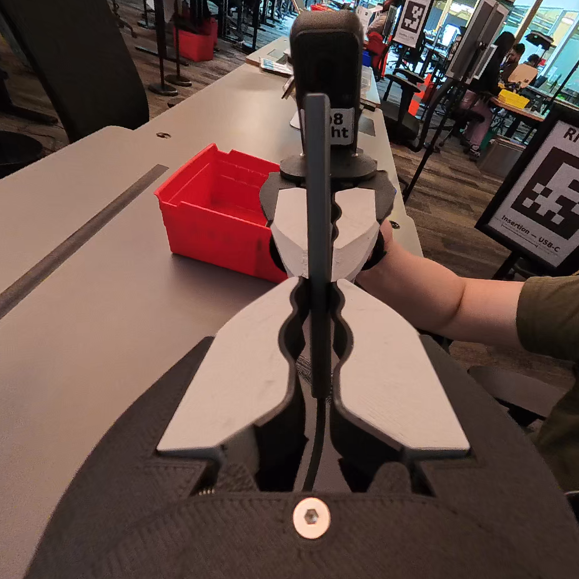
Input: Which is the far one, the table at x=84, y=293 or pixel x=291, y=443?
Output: The table at x=84, y=293
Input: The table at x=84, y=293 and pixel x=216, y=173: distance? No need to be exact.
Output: About 12 inches
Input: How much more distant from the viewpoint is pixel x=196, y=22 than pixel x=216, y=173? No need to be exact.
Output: About 139 inches
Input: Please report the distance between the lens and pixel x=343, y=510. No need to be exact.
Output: About 2 inches
